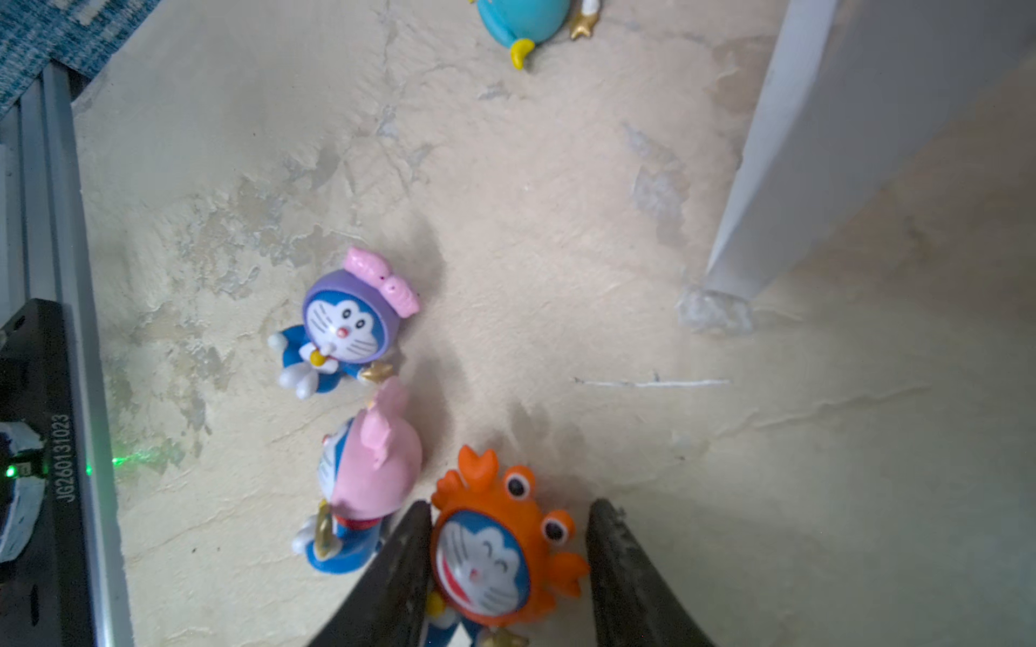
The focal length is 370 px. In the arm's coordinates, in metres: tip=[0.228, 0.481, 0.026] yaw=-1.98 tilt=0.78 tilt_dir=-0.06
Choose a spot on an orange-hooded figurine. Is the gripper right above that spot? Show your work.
Orange-hooded figurine: pixel (498, 569)
Spot straight below the gripper: (508, 526)
Offset right in the picture ≈ 0.003 m
Offset up in the picture ≈ -0.004 m
Picture right, in the arm's axes = (cos(yaw), sin(yaw)) = (cos(-1.98), sin(-1.98)) = (-0.398, -0.917)
Picture up, in the arm's axes = (-sin(yaw), cos(yaw)) = (0.917, -0.398)
Move = offset right * picture right + offset up * picture up = 0.003 * (-0.398, -0.917) + (-0.004) * (0.917, -0.398) = (-0.005, -0.001) m
New position = tip + move = (0.228, 0.481) + (-0.005, -0.001) = (0.223, 0.480) m
Length of the move = sqrt((-0.005)^2 + (-0.001)^2) = 0.005 m
Lined up (within 0.02 m)? 0.005 < 0.02, so yes
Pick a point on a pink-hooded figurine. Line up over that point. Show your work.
Pink-hooded figurine: pixel (372, 454)
Spot straight below the gripper: (508, 526)
Offset right in the picture ≈ -0.034 m
Offset up in the picture ≈ 0.017 m
Picture right, in the arm's axes = (cos(yaw), sin(yaw)) = (cos(-1.98), sin(-1.98)) = (-0.398, -0.917)
Picture up, in the arm's axes = (-sin(yaw), cos(yaw)) = (0.917, -0.398)
Move = offset right * picture right + offset up * picture up = -0.034 * (-0.398, -0.917) + 0.017 * (0.917, -0.398) = (0.029, 0.024) m
New position = tip + move = (0.228, 0.481) + (0.029, 0.024) = (0.257, 0.505) m
Length of the move = sqrt(0.029^2 + 0.024^2) = 0.038 m
Lined up before the move (within 0.02 m)? 0.038 >= 0.02, so no
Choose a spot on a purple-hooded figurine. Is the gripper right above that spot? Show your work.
Purple-hooded figurine: pixel (358, 302)
Spot straight below the gripper: (508, 526)
Offset right in the picture ≈ -0.042 m
Offset up in the picture ≈ 0.057 m
Picture right, in the arm's axes = (cos(yaw), sin(yaw)) = (cos(-1.98), sin(-1.98)) = (-0.398, -0.917)
Picture up, in the arm's axes = (-sin(yaw), cos(yaw)) = (0.917, -0.398)
Move = offset right * picture right + offset up * picture up = -0.042 * (-0.398, -0.917) + 0.057 * (0.917, -0.398) = (0.069, 0.016) m
New position = tip + move = (0.228, 0.481) + (0.069, 0.016) = (0.297, 0.497) m
Length of the move = sqrt(0.069^2 + 0.016^2) = 0.071 m
Lined up (within 0.02 m)? 0.071 >= 0.02, so no
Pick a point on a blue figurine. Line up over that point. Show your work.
Blue figurine: pixel (523, 23)
Spot straight below the gripper: (508, 526)
Offset right in the picture ≈ 0.008 m
Offset up in the picture ≈ 0.146 m
Picture right, in the arm's axes = (cos(yaw), sin(yaw)) = (cos(-1.98), sin(-1.98)) = (-0.398, -0.917)
Picture up, in the arm's axes = (-sin(yaw), cos(yaw)) = (0.917, -0.398)
Move = offset right * picture right + offset up * picture up = 0.008 * (-0.398, -0.917) + 0.146 * (0.917, -0.398) = (0.131, -0.065) m
New position = tip + move = (0.228, 0.481) + (0.131, -0.065) = (0.359, 0.416) m
Length of the move = sqrt(0.131^2 + (-0.065)^2) = 0.146 m
Lined up before the move (within 0.02 m)? 0.146 >= 0.02, so no
